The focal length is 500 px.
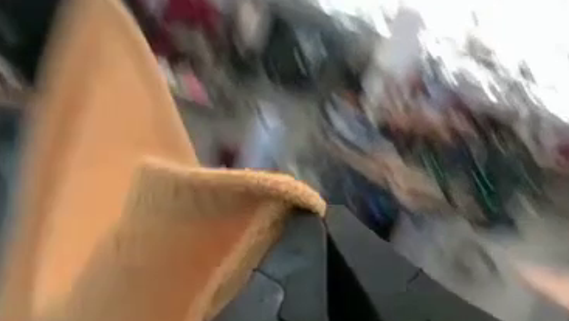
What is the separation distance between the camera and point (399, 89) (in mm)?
4160

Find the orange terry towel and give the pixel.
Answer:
[109, 219]

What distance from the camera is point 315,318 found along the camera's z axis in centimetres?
6.2

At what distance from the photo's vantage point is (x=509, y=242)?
4.210 metres

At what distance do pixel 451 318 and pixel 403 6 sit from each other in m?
4.297

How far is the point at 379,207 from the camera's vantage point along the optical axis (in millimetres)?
3588

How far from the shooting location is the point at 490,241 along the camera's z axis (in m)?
4.210

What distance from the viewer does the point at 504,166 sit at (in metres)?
4.133

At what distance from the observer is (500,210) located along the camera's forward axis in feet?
13.746

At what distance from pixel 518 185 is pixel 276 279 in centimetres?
450.3

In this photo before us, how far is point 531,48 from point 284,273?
444.2cm

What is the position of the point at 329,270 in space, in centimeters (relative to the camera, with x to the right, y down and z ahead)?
(0.7, 1.8, 8.5)

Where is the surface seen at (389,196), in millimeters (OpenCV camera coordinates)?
(731, 247, 3540)

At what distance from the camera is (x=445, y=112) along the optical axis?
4.130m
